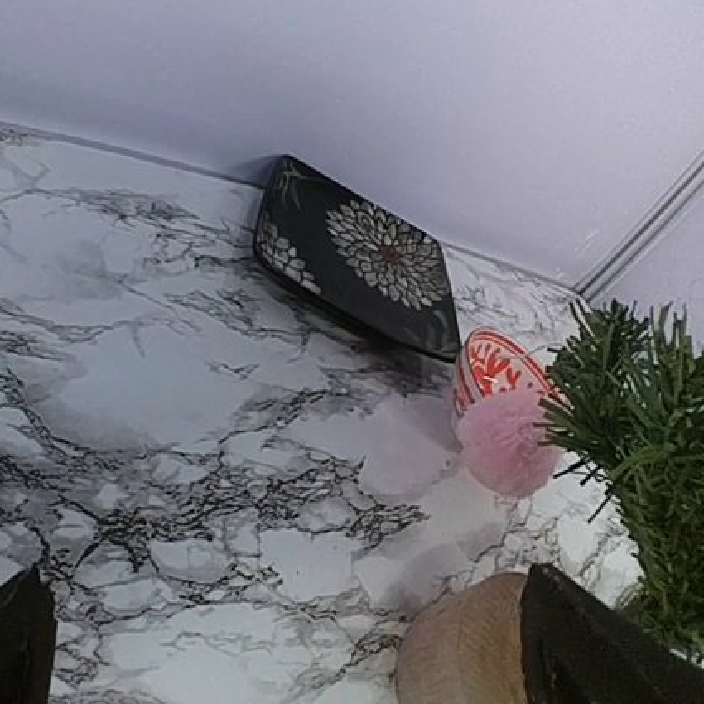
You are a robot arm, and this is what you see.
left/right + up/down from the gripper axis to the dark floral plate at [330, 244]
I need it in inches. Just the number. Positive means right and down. 1.6, 2.3
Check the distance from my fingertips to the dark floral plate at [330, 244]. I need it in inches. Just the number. 16.3
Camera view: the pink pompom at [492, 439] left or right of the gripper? right
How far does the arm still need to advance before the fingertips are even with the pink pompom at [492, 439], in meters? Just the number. 0.199
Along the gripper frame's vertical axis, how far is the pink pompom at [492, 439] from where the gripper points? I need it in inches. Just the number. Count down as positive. 4.5
